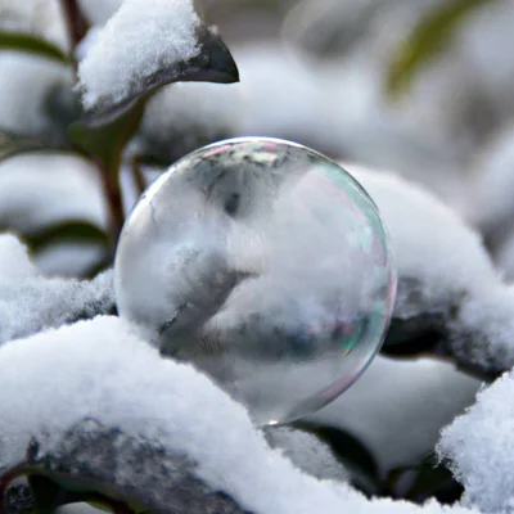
Check if the plant stem seen at (112, 202) is closer to camera than the bubble sphere seen at (261, 274). Answer in JSON.
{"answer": false}
What distance is the snow-covered leaf seen at (411, 252) from the camera at in cm? Answer in JSON.
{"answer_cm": 23.8}
How far is it from the dark green leaf seen at (175, 72) over to the snow-covered leaf seen at (411, 252) in cm? Answer in JSON.
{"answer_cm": 6.0}
How far into the scene is the dark green leaf seen at (175, 72), counting from the camera in cm? Answer in JSON.
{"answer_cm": 20.0}
Is distance camera to pixel (188, 384) smaller than 30 cm? Answer in JSON.
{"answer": true}
Using depth, how far is pixel (122, 333) from the plant stem seen at (112, 202) in cm? Answer in JSON.
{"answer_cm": 6.3}
Depth reading at pixel (106, 422) in cm? Answer in JSON.
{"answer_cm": 18.4}
